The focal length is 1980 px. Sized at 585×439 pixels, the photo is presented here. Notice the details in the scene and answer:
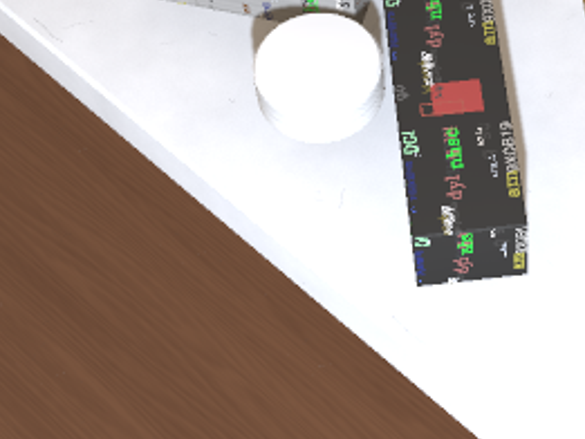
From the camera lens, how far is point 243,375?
159.7 cm

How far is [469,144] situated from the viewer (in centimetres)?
78.7

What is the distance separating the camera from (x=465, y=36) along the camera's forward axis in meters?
0.81

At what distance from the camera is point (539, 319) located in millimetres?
786
